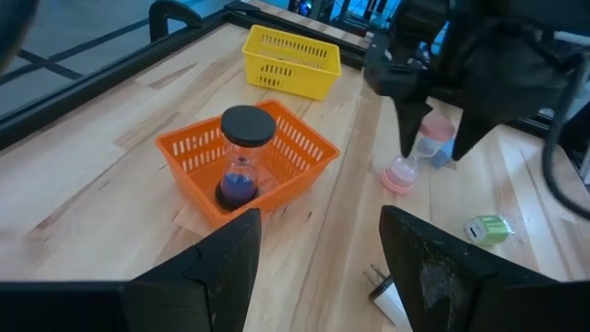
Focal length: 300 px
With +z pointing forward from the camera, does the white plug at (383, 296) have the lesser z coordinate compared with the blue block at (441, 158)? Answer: yes
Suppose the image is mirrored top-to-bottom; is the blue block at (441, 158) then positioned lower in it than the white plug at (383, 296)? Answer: yes
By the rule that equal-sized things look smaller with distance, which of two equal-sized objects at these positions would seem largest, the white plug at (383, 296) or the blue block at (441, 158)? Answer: the white plug
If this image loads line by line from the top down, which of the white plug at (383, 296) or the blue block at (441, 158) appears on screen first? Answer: the blue block
